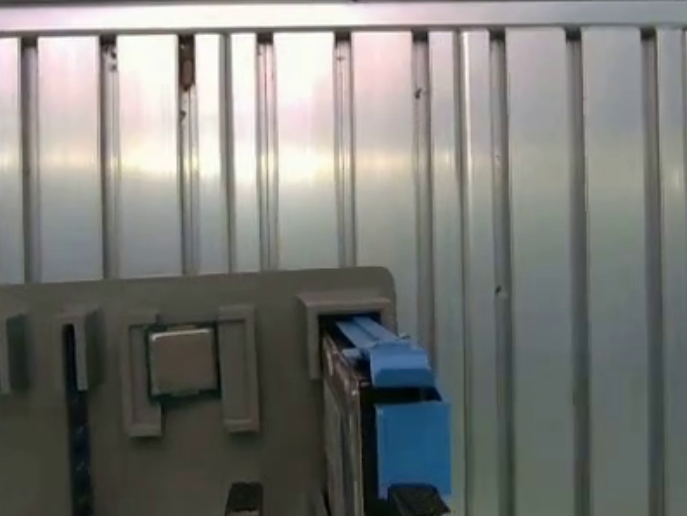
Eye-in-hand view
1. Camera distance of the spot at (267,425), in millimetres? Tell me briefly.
The spot at (267,425) has a depth from the camera of 338 mm.
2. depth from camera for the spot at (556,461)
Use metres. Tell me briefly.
The spot at (556,461) sits 0.362 m from the camera.
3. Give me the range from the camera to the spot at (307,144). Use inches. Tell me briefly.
The z-distance from the camera to the spot at (307,144) is 13.7 in.
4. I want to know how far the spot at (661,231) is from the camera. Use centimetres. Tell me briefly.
The distance between the lens and the spot at (661,231) is 36.8 cm.
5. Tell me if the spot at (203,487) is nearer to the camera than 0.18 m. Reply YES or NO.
NO.
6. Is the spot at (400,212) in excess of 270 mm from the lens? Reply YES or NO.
YES.
